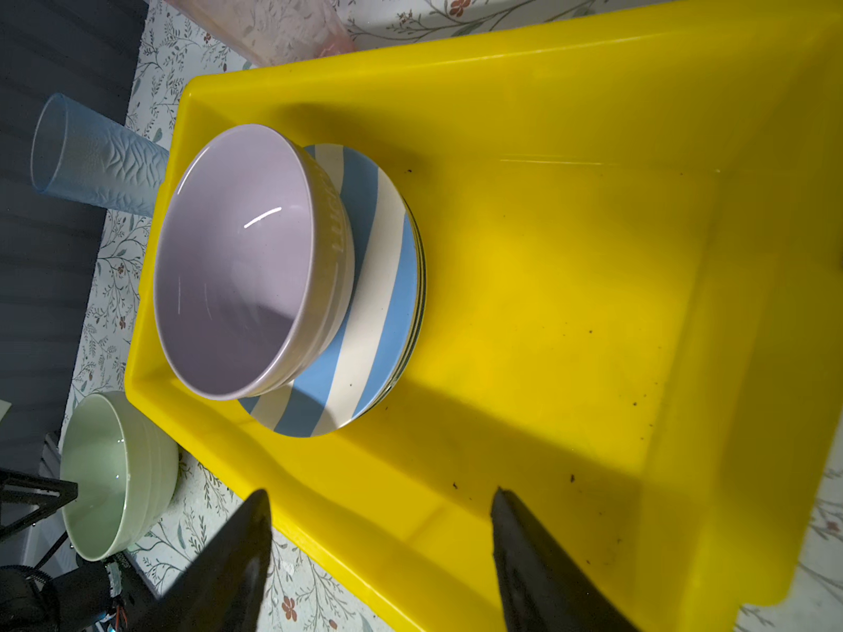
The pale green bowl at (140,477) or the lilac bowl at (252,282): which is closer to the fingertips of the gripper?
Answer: lilac bowl
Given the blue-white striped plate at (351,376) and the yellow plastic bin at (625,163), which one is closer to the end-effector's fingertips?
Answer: blue-white striped plate
